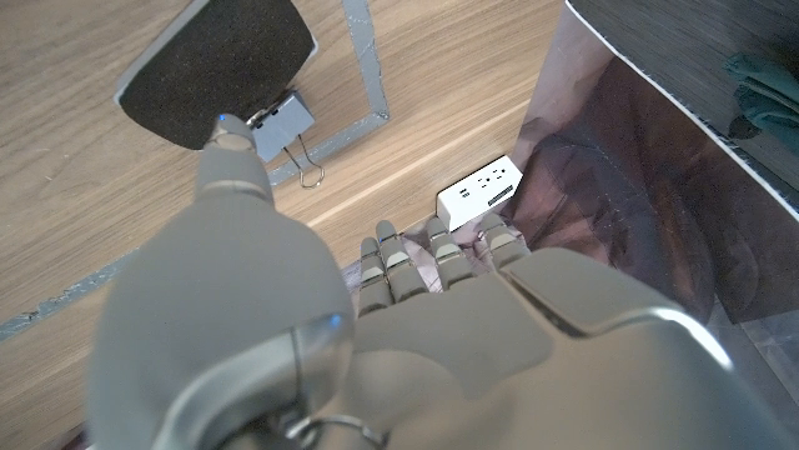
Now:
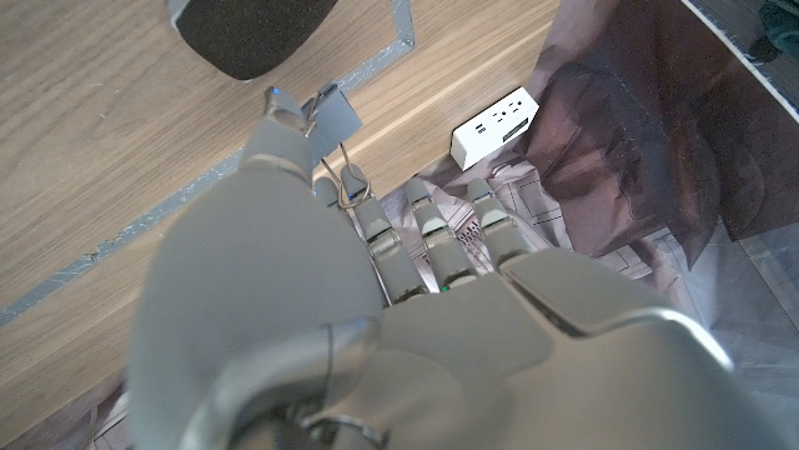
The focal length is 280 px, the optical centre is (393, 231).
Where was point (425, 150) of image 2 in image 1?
[409, 211]
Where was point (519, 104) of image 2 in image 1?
[503, 171]
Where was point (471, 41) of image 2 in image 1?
[449, 115]
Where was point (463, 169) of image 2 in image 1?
[449, 230]
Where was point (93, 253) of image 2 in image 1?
[32, 311]
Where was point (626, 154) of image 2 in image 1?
[613, 224]
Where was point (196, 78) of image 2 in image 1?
[155, 144]
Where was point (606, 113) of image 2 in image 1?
[590, 183]
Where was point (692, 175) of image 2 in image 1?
[682, 250]
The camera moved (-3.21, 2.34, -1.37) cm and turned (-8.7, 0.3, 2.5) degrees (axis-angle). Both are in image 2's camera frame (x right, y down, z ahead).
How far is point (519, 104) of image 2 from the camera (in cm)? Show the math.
In image 1: (503, 171)
Lens distortion: small, but non-square pixels can throw off triangulation
Depth ≈ 46.1 cm
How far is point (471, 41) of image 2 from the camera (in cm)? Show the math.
In image 1: (449, 115)
Lens distortion: small, but non-square pixels can throw off triangulation
Depth ≈ 32.4 cm
